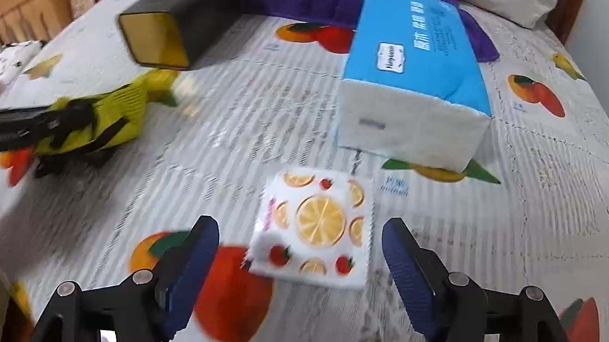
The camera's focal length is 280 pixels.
What depth would a depth sensor at the camera report for the purple towel located at (318, 3)? Roughly is fine. Answer: about 10 inches
What depth would a depth sensor at the camera report for the small fruit-print tissue packet? Roughly is fine. Answer: about 6 inches
is the small fruit-print tissue packet thinner than 5.6 inches across Answer: yes
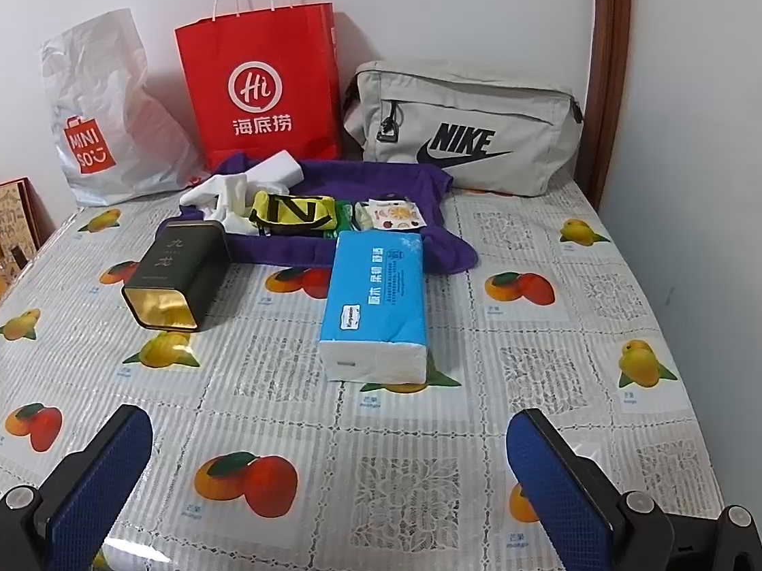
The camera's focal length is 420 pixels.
What depth would a depth sensor at the camera report for the blue tissue pack? Roughly is fine. Answer: about 13 inches
What depth would a depth sensor at the camera report for the purple cloth located at (353, 181)? Roughly is fine. Answer: about 24 inches
is the blue tissue pack thinner than 1.7 inches across Answer: no
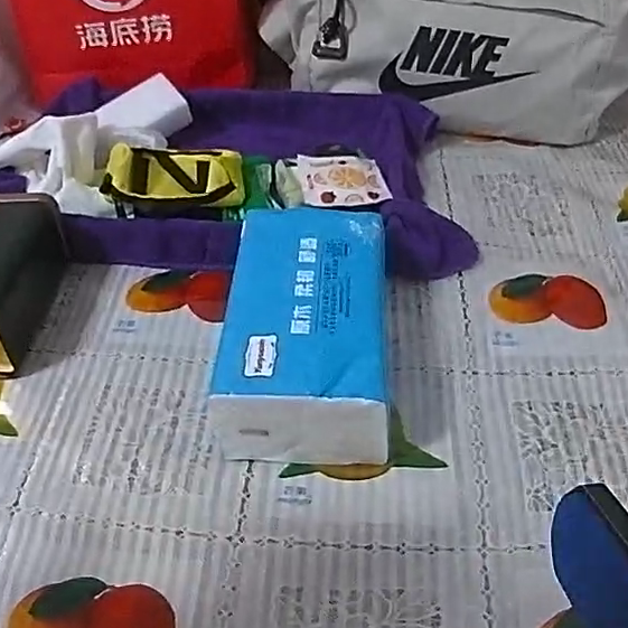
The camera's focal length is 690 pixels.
What depth would a depth sensor at the camera report for the purple cloth located at (269, 124)? Roughly is fine. Answer: about 24 inches
What depth would a depth sensor at the camera report for the tissue pack located at (300, 357)? Roughly is fine. Answer: about 13 inches
is the tissue pack located at (300, 357) thinner than 7 inches across Answer: yes
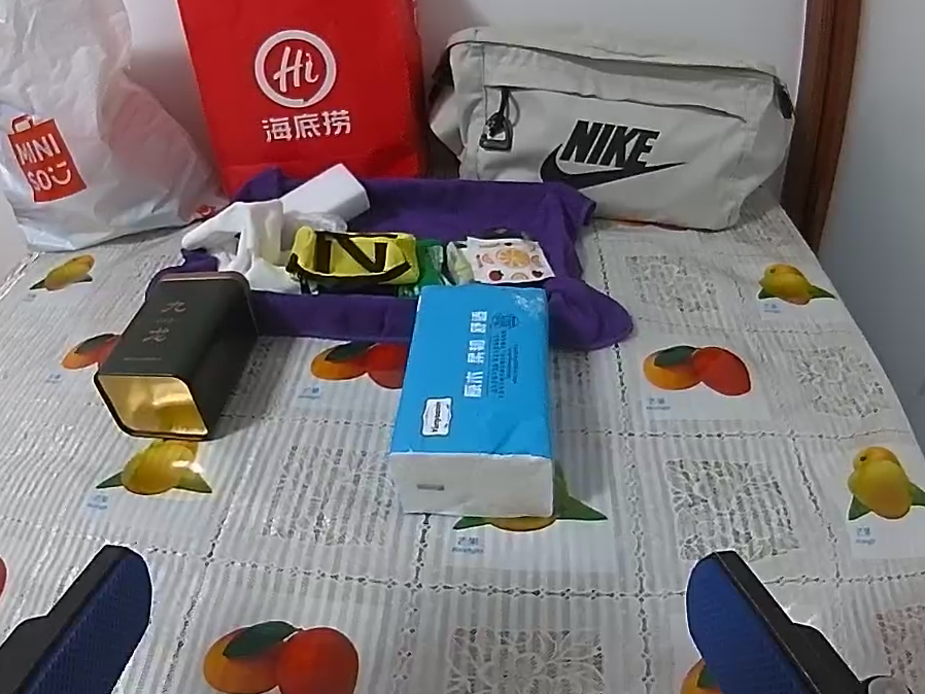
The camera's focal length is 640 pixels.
What depth would a depth sensor at the camera report for the purple cloth located at (426, 207)? Roughly is fine. Answer: about 25 inches
What depth would a depth sensor at the camera report for the blue tissue pack? Roughly is fine. Answer: about 13 inches
